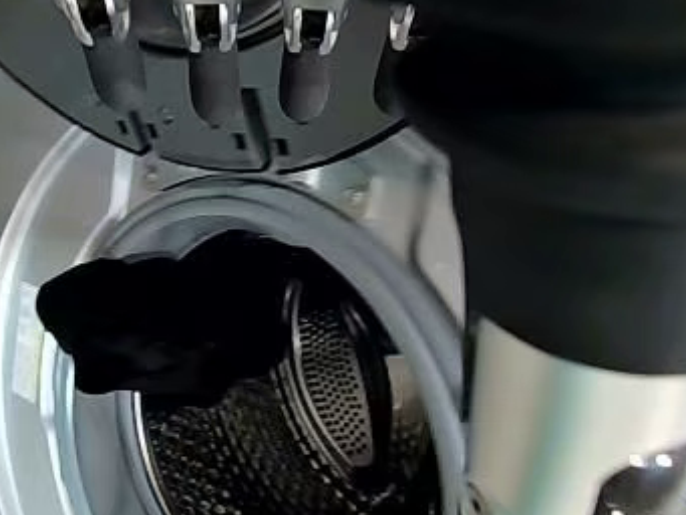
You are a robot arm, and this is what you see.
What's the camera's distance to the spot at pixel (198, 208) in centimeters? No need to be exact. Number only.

40

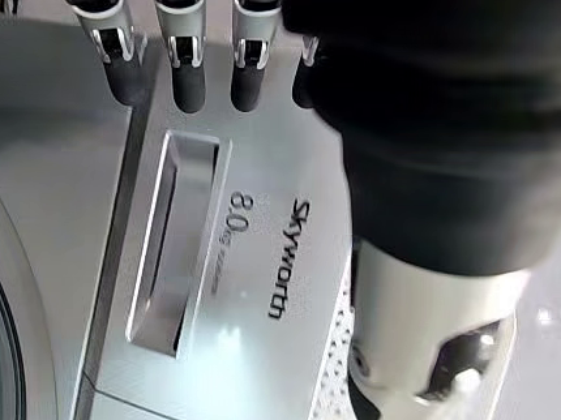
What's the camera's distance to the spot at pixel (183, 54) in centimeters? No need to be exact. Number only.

16

